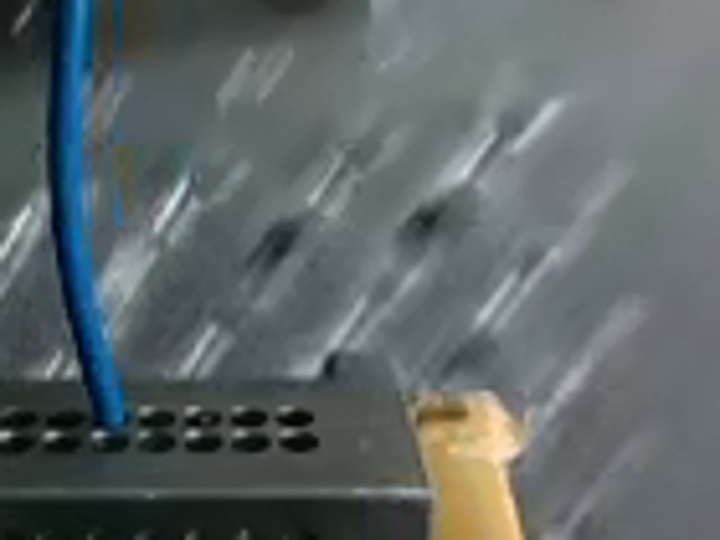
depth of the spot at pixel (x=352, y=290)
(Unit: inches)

8 inches

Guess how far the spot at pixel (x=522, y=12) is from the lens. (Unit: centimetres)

19 centimetres

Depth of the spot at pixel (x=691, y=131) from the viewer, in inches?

8 inches

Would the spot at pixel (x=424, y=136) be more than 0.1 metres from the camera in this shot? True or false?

true

